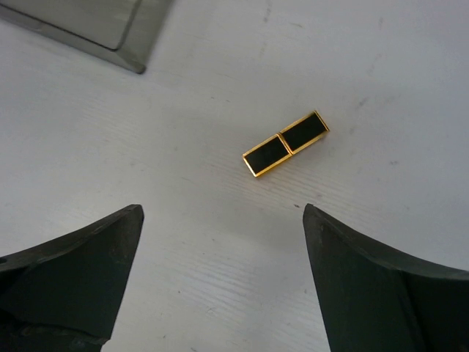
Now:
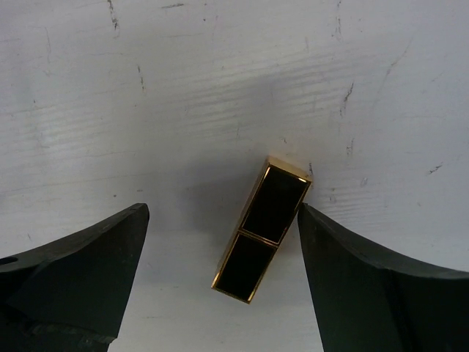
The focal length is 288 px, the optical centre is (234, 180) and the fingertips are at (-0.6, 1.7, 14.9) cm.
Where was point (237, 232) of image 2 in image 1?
[275, 135]
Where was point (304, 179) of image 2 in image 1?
[324, 125]
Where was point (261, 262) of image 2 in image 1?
[278, 157]
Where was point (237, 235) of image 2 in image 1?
[275, 136]
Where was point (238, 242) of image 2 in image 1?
[273, 140]
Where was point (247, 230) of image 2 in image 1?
[282, 136]
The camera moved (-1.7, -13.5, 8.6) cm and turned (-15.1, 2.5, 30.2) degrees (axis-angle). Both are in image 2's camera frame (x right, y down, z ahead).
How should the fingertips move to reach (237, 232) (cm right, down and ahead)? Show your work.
Match in image 1: (275, 135)
Lens distortion: small
Without the rotation = (275, 135) rotated by (15.1, -2.5, -30.2) degrees = (215, 43)
Disparity in y = 43 - 232 = -189 px
Pixels from centre = 43 - 180 = -137 px
Depth = (focal length × move down - pixels from centre × move ahead) / disparity = (288 × (-13.5) - (-137) × 8.6) / (-189) = (-3888 - (-1178.2)) / (-189) = -2709.8 / (-189) = 14.3 cm
Right of the camera = (x - centre x) × depth / focal length = (237 - 234) × 14.3 / 288 = 0.1 cm
Down from the camera = (y - centre y) × depth / focal length = (232 - 180) × 14.3 / 288 = 2.6 cm
Offset = (right, down, depth) - fingertips = (0.1, 2.6, 14.3) - (-0.6, 1.7, 14.9) = (0.7, 0.9, -0.6) cm
If I closed now, would that point be between the fingertips? yes
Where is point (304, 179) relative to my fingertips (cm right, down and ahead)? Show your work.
Match in image 1: (324, 125)
Lens distortion: small
Without the rotation = (324, 125) rotated by (15.1, -2.5, -30.2) degrees = (255, 4)
Disparity in y = 4 - 179 = -175 px
Pixels from centre = 4 - 180 = -176 px
Depth = (focal length × move down - pixels from centre × move ahead) / disparity = (288 × (-13.5) - (-176) × 8.6) / (-175) = (-3888 - (-1513.6)) / (-175) = -2374.4 / (-175) = 13.6 cm
Right of the camera = (x - centre x) × depth / focal length = (304 - 234) × 13.6 / 288 = 3.3 cm
Down from the camera = (y - centre y) × depth / focal length = (179 - 180) × 13.6 / 288 = 0.0 cm
Offset = (right, down, depth) - fingertips = (3.3, 0.0, 13.6) - (-0.6, 1.7, 14.9) = (3.9, -1.7, -1.3) cm
If I closed now, would that point be between the fingertips? no
